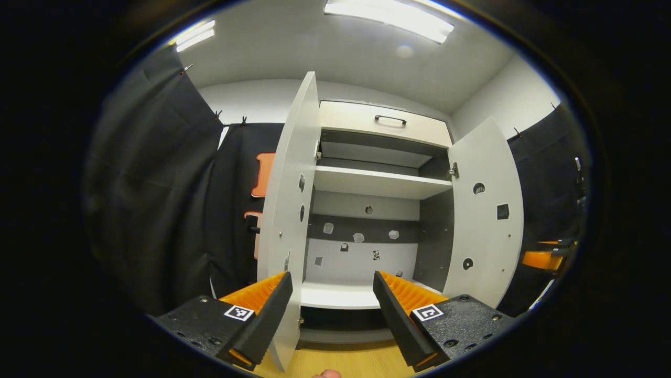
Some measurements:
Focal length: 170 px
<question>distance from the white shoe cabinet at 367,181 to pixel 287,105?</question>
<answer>~169 cm.</answer>
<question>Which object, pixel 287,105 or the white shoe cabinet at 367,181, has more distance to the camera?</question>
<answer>Pixel 287,105.</answer>
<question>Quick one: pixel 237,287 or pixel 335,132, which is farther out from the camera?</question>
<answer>Pixel 237,287.</answer>
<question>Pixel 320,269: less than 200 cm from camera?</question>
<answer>Yes.</answer>
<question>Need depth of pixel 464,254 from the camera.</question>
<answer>~35 cm.</answer>
